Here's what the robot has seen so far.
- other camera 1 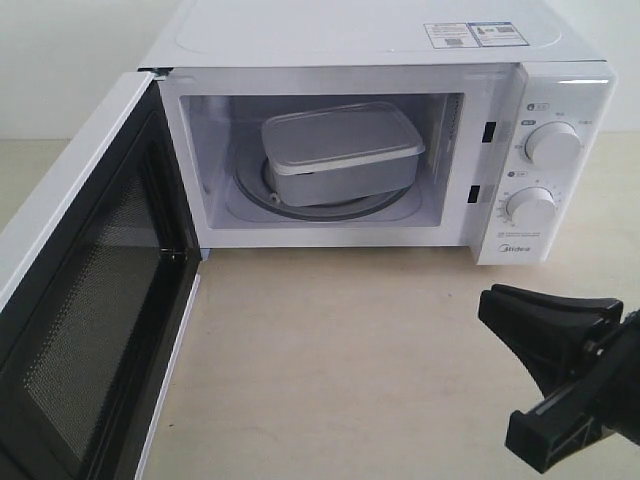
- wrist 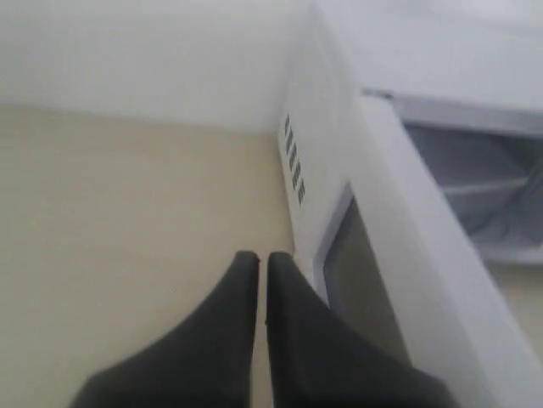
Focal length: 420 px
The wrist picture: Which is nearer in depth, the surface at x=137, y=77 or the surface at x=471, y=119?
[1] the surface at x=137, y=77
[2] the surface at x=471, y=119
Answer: [2] the surface at x=471, y=119
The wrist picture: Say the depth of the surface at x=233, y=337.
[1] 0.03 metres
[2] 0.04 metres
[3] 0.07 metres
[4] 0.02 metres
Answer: [3] 0.07 metres
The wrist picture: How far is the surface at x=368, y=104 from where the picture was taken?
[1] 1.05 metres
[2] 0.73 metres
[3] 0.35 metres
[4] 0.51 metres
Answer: [3] 0.35 metres
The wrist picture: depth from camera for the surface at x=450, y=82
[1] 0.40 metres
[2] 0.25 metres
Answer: [1] 0.40 metres
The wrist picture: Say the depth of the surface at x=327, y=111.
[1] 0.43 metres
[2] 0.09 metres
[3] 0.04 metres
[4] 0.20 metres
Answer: [1] 0.43 metres
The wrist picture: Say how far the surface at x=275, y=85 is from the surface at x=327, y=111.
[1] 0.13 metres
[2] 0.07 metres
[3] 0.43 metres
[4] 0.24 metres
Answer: [4] 0.24 metres
